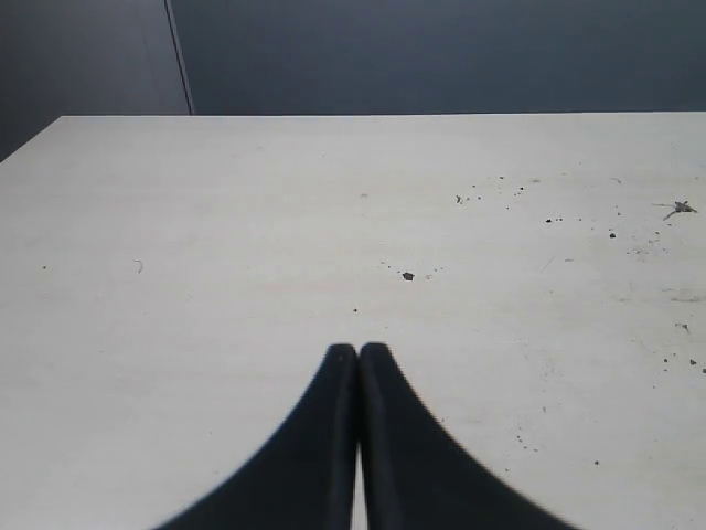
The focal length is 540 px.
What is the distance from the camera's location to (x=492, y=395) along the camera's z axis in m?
0.318

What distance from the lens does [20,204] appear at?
0.510m

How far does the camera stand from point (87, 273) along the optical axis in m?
0.422

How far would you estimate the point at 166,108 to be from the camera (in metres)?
1.001

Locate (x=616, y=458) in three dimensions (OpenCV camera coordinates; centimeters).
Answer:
(13.7, 11.3, 28.4)

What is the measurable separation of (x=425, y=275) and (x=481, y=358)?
88mm

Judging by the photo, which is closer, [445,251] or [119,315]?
[119,315]

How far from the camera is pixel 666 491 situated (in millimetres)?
270

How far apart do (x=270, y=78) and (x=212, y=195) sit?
464mm

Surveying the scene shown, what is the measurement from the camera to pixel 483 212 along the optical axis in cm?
48.3

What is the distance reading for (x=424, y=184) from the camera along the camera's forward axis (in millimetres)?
528

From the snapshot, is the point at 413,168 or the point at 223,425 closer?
the point at 223,425

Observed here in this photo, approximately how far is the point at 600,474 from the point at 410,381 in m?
0.108

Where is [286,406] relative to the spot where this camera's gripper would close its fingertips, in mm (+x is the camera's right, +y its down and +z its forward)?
(-39, 64, 195)

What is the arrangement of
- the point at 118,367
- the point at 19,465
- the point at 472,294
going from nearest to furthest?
the point at 19,465 < the point at 118,367 < the point at 472,294

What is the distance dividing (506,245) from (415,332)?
12.7 centimetres

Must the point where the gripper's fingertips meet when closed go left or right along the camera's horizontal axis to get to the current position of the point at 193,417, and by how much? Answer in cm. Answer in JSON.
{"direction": "left", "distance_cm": 9.1}

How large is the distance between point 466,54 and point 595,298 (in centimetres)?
60.0

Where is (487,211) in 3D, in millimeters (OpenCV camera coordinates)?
(121, -26, 485)

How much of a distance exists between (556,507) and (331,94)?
778 mm

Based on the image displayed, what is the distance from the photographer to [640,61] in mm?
869

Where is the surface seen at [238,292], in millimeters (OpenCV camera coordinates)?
(-83, 38, 399)

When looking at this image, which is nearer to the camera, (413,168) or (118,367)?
(118,367)

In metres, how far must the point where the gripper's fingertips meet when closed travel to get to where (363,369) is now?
0.020

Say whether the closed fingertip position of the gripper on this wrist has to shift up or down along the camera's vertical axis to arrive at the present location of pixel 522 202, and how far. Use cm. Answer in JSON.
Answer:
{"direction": "up", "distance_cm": 6.6}

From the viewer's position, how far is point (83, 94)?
1000 millimetres

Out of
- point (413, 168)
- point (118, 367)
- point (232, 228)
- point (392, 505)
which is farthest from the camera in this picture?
point (413, 168)
